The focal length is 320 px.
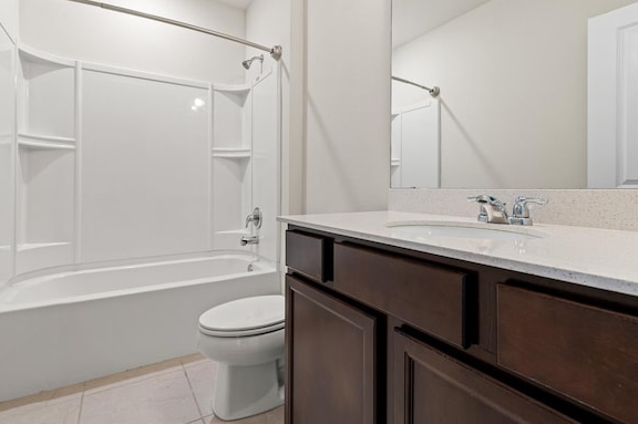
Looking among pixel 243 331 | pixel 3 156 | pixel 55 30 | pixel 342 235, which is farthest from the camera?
pixel 55 30

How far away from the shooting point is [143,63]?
2.55 metres

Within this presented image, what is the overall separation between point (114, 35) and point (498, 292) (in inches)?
119

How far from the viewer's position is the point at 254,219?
8.04ft

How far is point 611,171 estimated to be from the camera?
803mm

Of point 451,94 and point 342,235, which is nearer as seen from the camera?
point 342,235

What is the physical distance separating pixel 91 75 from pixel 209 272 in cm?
172

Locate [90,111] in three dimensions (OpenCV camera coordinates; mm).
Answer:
(-1670, -739, 2364)

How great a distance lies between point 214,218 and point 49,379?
1.52 meters

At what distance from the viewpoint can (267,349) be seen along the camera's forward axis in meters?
1.39

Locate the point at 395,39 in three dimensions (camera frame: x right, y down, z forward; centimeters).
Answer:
(34, -77, 141)

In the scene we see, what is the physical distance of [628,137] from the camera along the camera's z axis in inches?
30.6

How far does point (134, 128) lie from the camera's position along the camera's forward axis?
253 centimetres

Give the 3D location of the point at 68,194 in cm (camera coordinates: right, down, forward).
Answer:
(-177, -13, 230)

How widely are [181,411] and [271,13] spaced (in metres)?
2.48

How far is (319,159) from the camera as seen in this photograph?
1885 millimetres

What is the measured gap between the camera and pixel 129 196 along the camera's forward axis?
2.51 meters

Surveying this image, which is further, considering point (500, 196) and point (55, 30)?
point (55, 30)

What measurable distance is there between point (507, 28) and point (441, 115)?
1.11 ft

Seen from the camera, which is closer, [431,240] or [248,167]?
[431,240]

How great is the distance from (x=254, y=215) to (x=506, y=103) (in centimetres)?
185

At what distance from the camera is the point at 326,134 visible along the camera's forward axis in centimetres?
182

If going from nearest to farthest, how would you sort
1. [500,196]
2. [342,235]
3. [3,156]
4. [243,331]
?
[342,235], [500,196], [243,331], [3,156]
